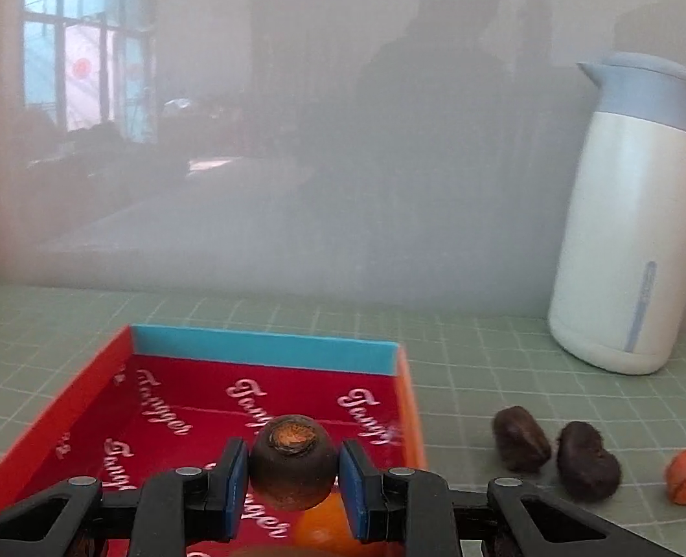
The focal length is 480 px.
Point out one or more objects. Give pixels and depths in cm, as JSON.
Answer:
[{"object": "orange fruit", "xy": [323, 528], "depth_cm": 17.2}, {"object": "dark round fruit", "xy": [291, 460], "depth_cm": 12.5}, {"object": "red box", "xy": [49, 425], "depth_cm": 18.5}]

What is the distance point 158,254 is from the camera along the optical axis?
50.4 centimetres

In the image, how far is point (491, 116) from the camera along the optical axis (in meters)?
0.435

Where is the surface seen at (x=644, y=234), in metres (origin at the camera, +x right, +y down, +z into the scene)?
(0.238, -0.041, 0.328)

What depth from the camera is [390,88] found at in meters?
0.435

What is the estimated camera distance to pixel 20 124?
46.4 cm

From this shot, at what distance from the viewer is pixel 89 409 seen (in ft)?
0.732

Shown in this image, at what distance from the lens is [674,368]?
0.373 metres

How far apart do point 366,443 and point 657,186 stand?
0.295 meters

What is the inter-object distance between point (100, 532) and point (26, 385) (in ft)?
0.938

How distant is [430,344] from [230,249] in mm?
229

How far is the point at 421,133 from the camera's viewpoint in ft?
1.464

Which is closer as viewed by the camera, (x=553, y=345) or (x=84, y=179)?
(x=553, y=345)

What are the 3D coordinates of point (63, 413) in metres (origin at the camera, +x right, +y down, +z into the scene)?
(-0.134, 0.063, 0.198)

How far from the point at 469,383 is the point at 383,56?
0.994 feet

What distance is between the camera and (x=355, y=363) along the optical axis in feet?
0.906

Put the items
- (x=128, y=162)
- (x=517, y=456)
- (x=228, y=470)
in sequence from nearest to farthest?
(x=228, y=470), (x=517, y=456), (x=128, y=162)

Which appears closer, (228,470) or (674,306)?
(228,470)
